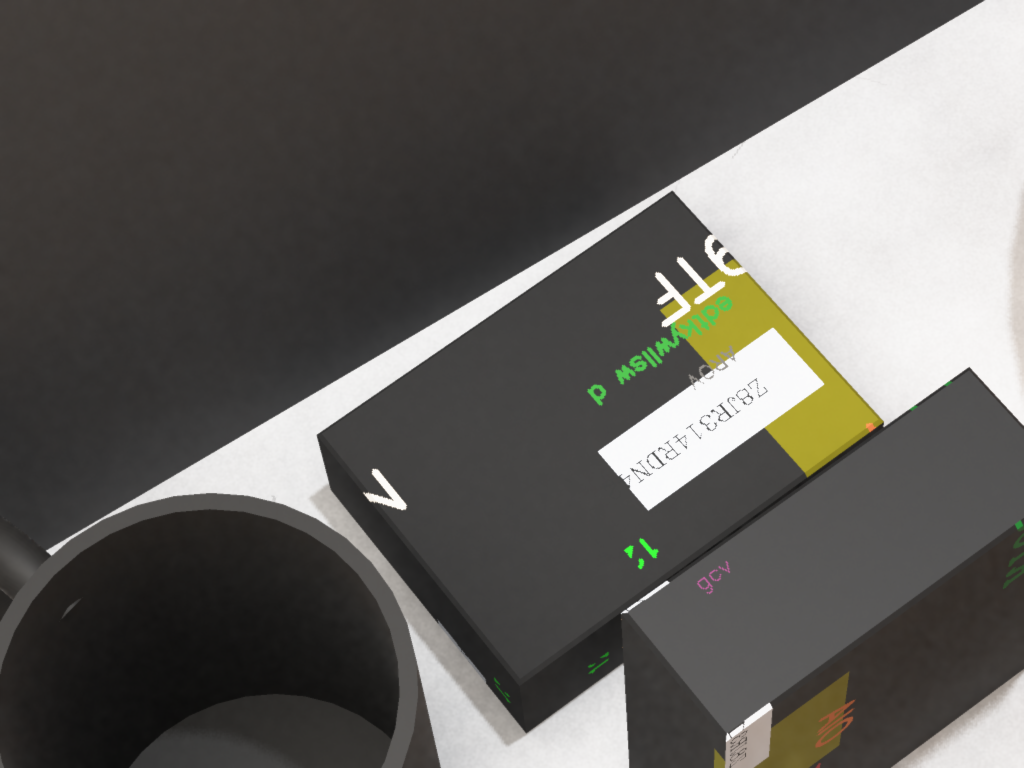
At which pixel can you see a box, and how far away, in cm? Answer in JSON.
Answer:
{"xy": [589, 450], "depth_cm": 56.5}

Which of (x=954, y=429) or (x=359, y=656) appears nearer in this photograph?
(x=954, y=429)

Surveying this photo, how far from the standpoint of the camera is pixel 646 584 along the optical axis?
55.2cm

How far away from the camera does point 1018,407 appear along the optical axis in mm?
594

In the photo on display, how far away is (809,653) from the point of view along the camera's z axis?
48.2 cm

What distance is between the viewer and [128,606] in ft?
1.696

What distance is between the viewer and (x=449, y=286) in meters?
0.601

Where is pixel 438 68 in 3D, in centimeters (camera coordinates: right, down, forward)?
(-1.3, -5.7, 53.2)

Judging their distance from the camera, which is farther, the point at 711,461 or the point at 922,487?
the point at 711,461

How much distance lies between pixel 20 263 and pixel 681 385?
0.135 m

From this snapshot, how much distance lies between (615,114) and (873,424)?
0.080 m

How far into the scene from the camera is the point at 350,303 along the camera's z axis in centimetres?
58.3

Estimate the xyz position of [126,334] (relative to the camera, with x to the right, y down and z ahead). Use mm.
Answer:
(-71, -9, 543)

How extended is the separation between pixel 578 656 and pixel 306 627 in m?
0.054

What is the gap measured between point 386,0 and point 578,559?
0.116m

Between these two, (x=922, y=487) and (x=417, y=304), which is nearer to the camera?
(x=922, y=487)

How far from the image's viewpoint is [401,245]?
57.6cm

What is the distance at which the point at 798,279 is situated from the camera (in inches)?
24.01
